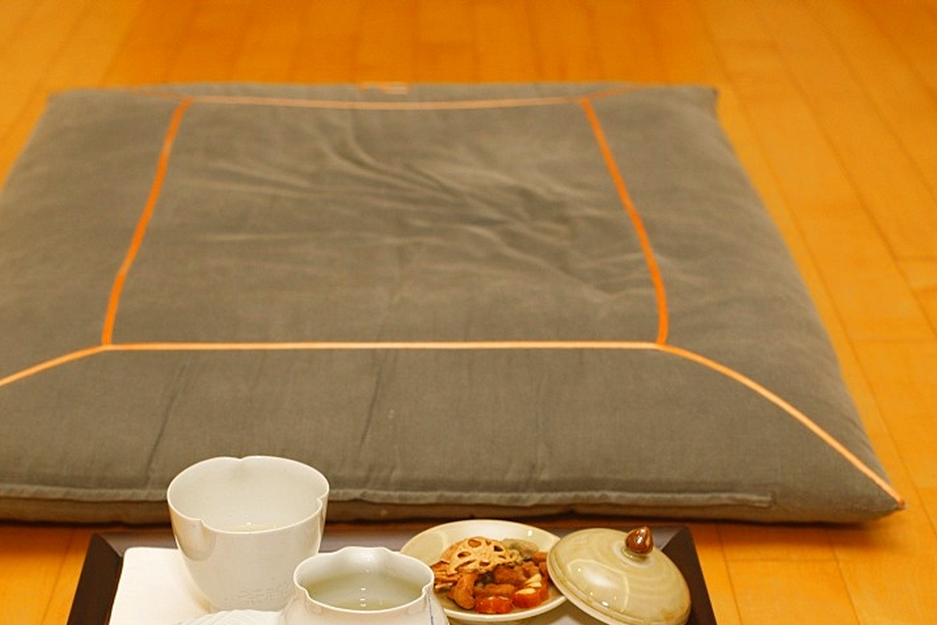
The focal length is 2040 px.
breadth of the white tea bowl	83 mm
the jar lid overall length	78 mm
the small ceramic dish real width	80 mm
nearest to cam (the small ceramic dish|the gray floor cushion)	the small ceramic dish
